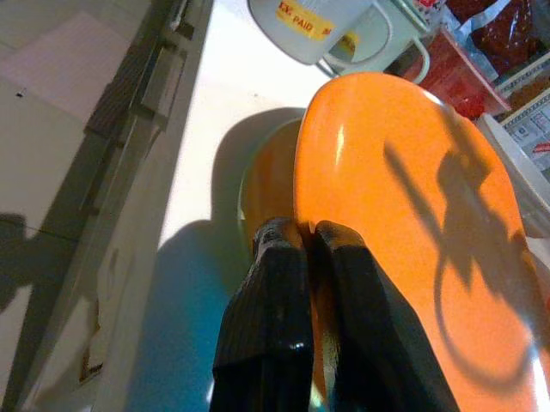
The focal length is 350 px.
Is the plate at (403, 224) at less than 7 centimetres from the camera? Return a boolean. false
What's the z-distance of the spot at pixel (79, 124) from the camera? ~102.6 centimetres
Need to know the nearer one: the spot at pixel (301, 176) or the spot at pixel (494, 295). the spot at pixel (301, 176)
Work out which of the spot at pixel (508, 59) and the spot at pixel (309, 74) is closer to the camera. the spot at pixel (309, 74)
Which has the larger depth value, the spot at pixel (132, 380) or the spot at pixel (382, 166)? the spot at pixel (382, 166)
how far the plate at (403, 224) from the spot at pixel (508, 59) ~46.1 centimetres
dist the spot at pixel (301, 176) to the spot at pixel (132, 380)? ~8.2 centimetres
